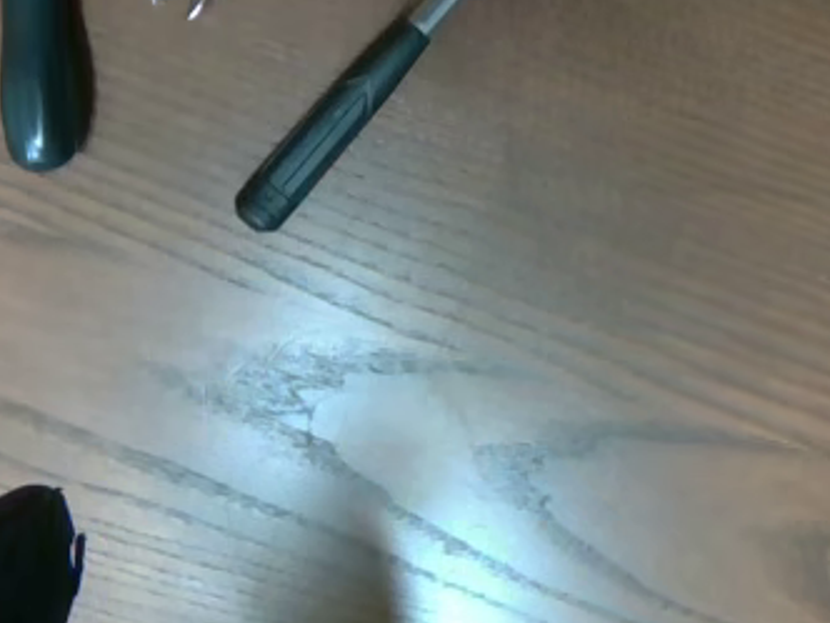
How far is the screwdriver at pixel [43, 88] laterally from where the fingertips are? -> 12.8 centimeters to the left
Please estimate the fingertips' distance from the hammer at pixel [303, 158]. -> 18.1 centimeters
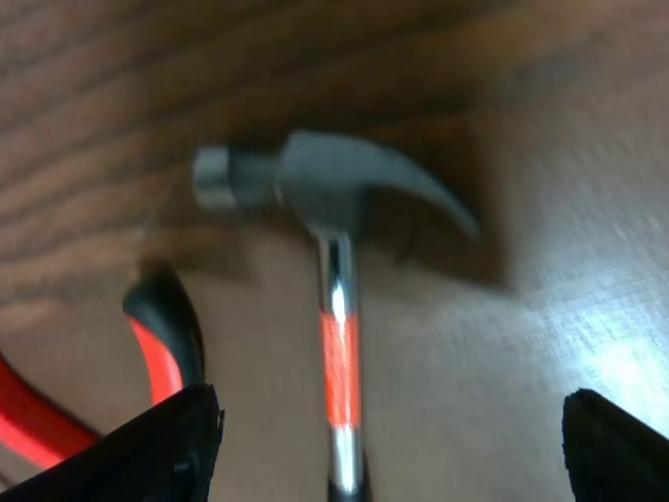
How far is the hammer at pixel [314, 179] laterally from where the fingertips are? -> 1.7 centimeters to the left
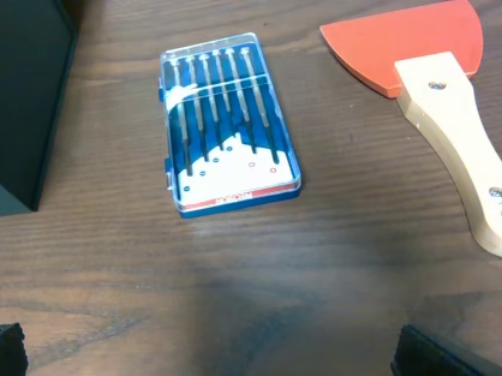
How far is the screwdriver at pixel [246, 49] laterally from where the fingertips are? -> 2.7 centimeters to the right
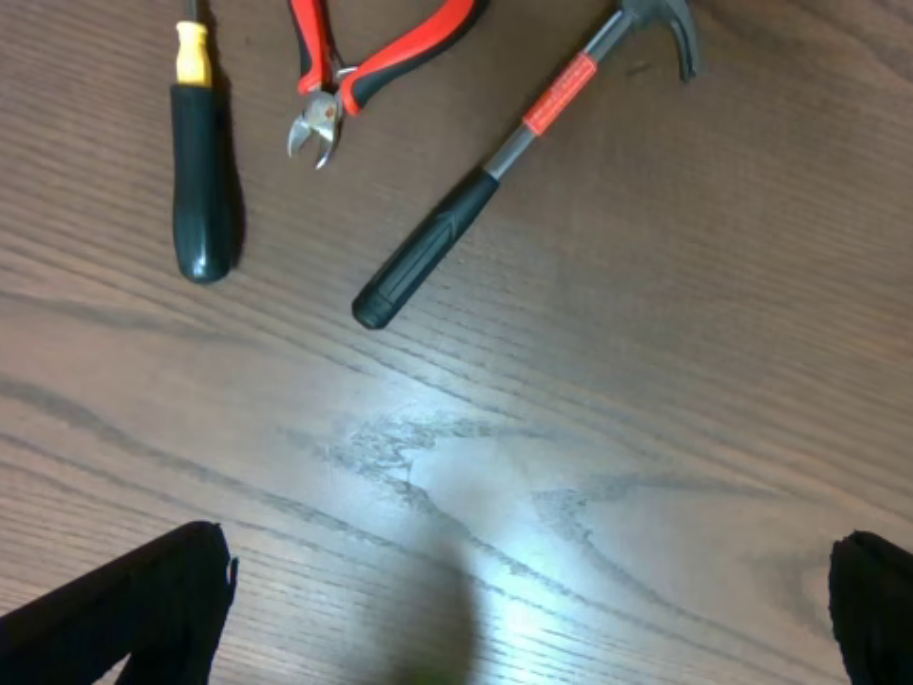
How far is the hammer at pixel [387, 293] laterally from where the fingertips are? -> 6.0 centimeters to the left
